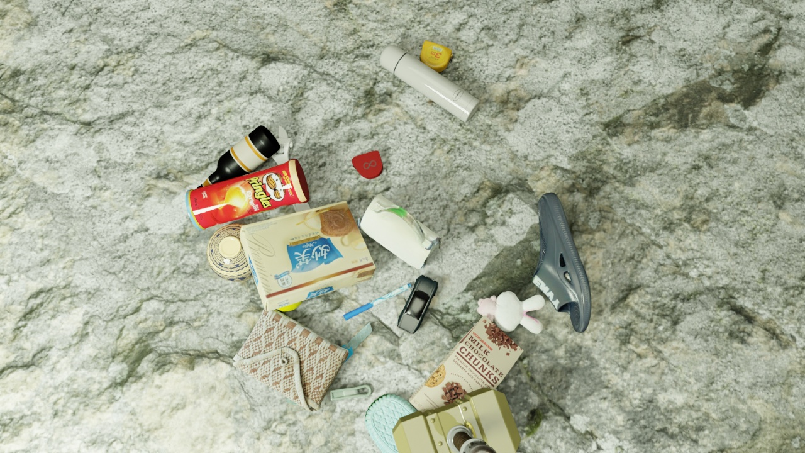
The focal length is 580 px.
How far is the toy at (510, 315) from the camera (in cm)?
108.3
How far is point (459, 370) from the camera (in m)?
1.003
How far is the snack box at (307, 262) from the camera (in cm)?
105.2
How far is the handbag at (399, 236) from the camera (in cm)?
104.4
